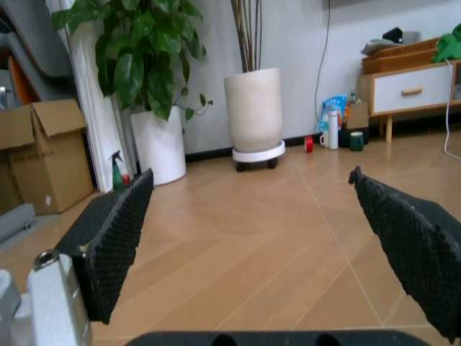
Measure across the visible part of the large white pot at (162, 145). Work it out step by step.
Physical size ≈ 34.1 cm
Endpoints: (137, 150), (182, 142)
Apparent size = √((182 - 137)² + (150 - 142)²) = 46 px
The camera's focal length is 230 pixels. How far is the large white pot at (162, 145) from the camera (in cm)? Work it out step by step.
Distance from the camera = focal length · physical size / apparent size = 230 · 34.1 / 46 = 170.5 cm
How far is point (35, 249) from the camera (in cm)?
116.1
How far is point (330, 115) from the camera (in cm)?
177.0
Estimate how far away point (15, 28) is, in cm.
162.2
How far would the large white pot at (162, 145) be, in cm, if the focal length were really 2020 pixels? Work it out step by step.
Distance from the camera = focal length · physical size / apparent size = 2020 · 34.1 / 46 = 1497.4 cm
